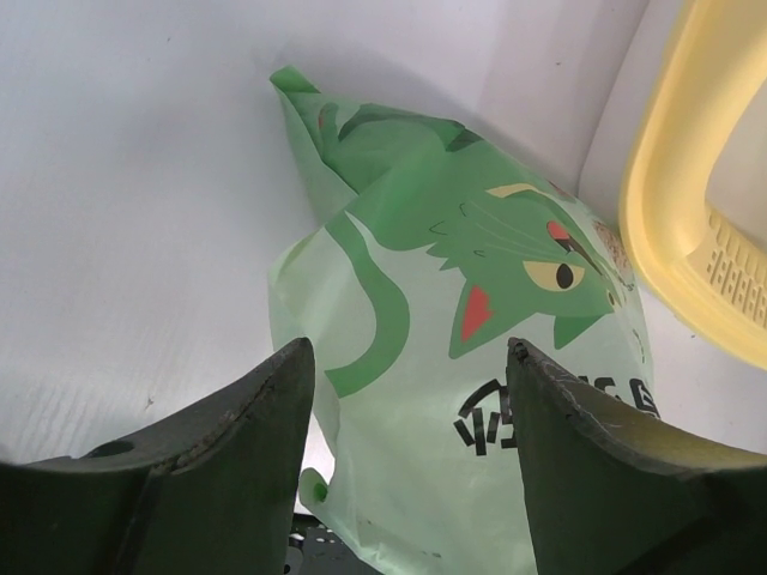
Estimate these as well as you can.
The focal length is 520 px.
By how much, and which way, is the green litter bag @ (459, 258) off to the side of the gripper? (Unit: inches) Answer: 0.8 in to the right
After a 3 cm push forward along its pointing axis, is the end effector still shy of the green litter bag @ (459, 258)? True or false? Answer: true
